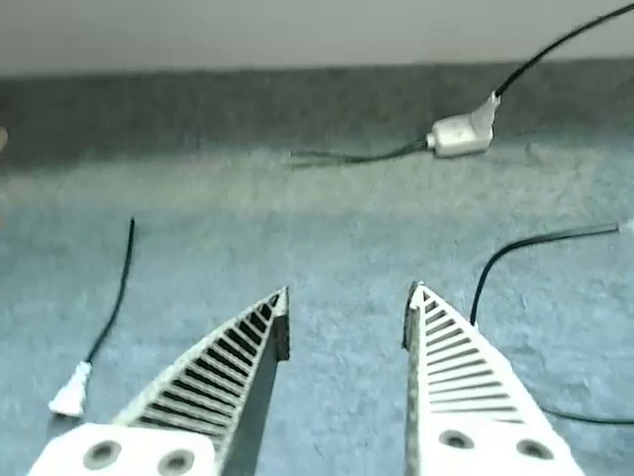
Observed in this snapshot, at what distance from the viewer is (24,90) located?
0.641 metres

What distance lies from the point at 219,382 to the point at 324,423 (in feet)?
0.963

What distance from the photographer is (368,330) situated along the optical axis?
39.1cm

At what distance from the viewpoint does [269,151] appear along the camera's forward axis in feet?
1.680

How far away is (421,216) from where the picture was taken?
1.419 feet

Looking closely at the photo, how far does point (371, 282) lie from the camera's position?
1.353 ft

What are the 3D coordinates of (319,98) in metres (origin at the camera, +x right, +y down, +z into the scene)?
(0.005, -0.170, 0.535)

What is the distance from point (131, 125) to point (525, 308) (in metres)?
0.496

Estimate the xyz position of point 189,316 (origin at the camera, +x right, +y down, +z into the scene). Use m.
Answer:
(-0.122, 0.074, 0.435)

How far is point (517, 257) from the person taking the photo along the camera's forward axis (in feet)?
1.288

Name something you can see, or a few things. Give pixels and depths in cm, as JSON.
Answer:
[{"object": "loose white plug", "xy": [69, 392], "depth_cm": 41.8}]

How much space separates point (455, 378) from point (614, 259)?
358mm

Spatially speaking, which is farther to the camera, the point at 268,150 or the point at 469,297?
the point at 268,150

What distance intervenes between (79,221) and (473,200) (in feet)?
1.402

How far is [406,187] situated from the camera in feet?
1.481

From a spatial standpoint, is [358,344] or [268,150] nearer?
[358,344]

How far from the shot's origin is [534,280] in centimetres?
37.9

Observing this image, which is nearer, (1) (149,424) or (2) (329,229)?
(1) (149,424)
